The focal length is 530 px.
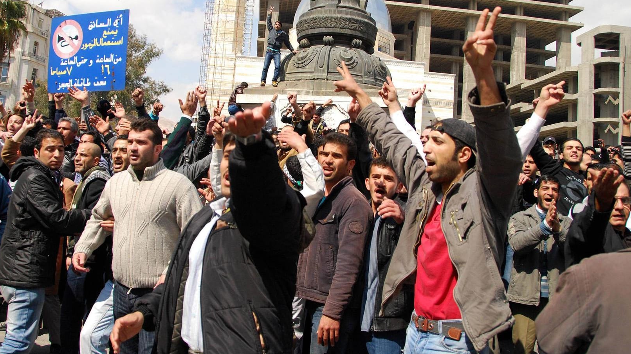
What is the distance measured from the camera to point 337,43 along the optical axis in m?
9.27

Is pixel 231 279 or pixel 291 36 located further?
pixel 291 36

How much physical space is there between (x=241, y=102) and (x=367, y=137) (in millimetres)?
6261

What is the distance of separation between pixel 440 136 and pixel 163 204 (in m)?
1.84

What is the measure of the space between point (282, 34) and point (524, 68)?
5151 cm

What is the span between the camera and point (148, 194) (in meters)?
3.55

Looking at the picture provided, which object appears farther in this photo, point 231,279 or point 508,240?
point 508,240

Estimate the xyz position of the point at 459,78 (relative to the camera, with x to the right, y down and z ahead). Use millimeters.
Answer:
(16879, -11582, 62682)

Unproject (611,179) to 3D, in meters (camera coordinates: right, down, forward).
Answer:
(1.55, 0.01, 2.83)

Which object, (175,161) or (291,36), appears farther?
(291,36)

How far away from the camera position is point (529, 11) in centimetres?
6300

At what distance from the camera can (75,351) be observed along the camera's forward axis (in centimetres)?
422

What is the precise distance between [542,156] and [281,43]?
8665 millimetres

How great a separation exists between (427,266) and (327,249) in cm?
104

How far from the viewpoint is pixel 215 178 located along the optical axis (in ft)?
11.2

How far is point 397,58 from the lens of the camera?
202 feet

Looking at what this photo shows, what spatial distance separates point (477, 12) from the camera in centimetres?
5863

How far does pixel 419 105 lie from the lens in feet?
77.7

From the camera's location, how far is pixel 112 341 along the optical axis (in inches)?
93.9

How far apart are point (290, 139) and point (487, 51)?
1174 mm

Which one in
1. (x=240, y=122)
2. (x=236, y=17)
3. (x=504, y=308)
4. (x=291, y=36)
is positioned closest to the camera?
(x=240, y=122)

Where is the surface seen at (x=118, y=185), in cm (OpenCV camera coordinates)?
(-138, 6, 372)

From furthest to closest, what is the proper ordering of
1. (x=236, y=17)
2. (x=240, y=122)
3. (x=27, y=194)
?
(x=236, y=17), (x=27, y=194), (x=240, y=122)
